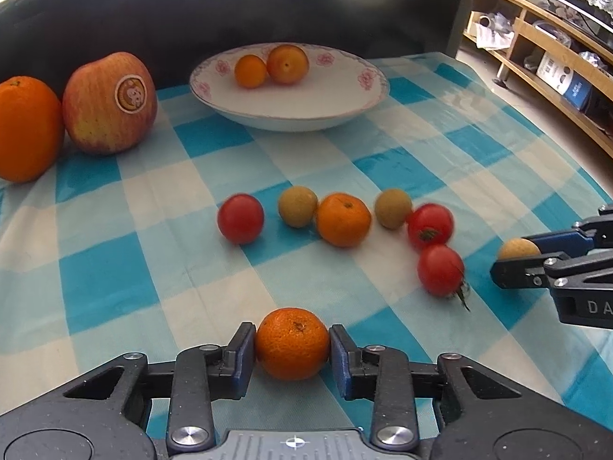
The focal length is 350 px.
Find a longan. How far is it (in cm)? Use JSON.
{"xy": [518, 248], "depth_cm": 18.1}
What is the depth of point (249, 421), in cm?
14.3
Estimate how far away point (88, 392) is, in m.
0.07
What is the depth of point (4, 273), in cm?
16.0
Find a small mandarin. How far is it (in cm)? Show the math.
Location: (292, 344)
Edges: (292, 307), (292, 380)
Size in the image = 380 − 307 = 73 px
Actual size ≈ 3.1 cm
Depth = focal length × actual size / size in the image = 350 × 3.1 / 73 = 14.9 cm
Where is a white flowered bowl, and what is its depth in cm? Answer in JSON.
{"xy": [356, 98], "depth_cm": 30.6}
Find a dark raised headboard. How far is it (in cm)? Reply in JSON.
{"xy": [203, 12], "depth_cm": 28.1}
